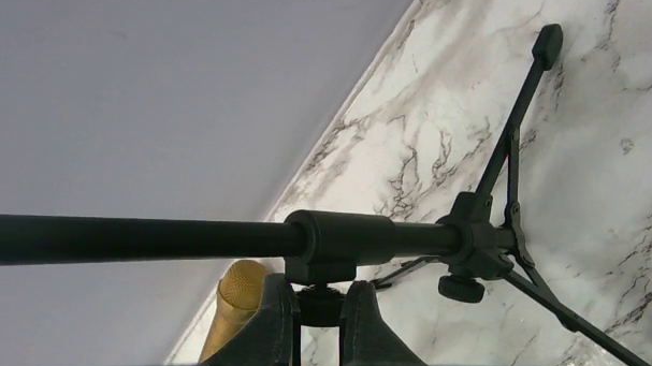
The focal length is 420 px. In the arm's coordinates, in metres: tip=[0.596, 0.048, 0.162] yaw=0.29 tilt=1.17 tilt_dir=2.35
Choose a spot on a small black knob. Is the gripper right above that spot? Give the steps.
Small black knob: at (320, 308)
Where the gripper would land: (449, 285)
Error right in the picture ≈ 0.025 m, after correcting for the viewing angle (in raw pixels, the point is left of the landing spot)
Error up in the picture ≈ -0.003 m
Picture right, in the arm's axes = (cos(yaw), sin(yaw)) = (cos(0.29), sin(0.29)) = (0.958, 0.286)
Picture up, in the arm's axes = (-sin(yaw), cos(yaw)) = (-0.286, 0.958)
Move = error right × picture right + error up × picture up = 0.025 × (0.958, 0.286) + (-0.003) × (-0.286, 0.958) = (0.025, 0.004) m
Target = tip + move = (0.596, 0.048) + (0.025, 0.004) = (0.621, 0.052) m
Distance to move = √(0.025² + 0.004²) = 0.025 m
Lined up (within 0.02 m)? 0.025 ≥ 0.02, so no
